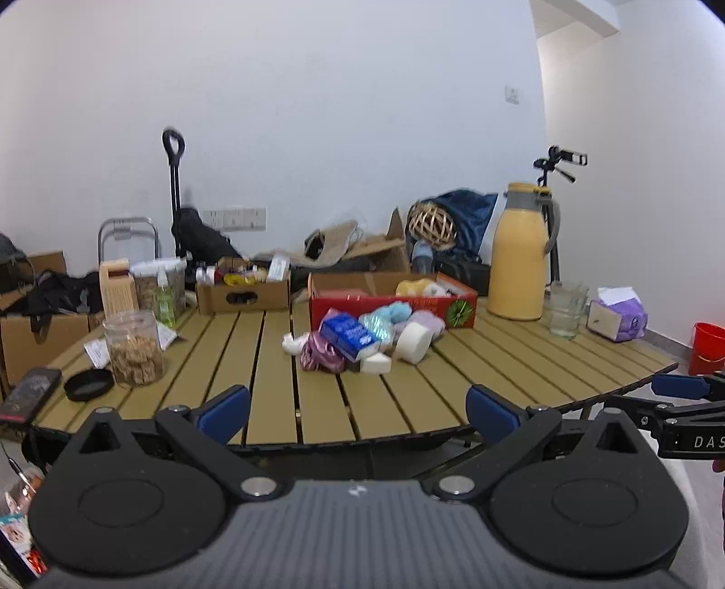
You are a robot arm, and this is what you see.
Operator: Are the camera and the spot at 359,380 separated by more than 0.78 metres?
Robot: No.
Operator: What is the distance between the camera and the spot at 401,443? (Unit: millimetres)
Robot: ~337 millimetres.
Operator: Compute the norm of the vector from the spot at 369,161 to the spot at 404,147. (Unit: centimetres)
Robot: ~16.7 centimetres.
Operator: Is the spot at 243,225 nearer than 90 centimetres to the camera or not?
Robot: No.
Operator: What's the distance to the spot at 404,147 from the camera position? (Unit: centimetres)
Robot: ~132.1 centimetres.
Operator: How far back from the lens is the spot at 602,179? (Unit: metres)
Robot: ~1.962 metres.
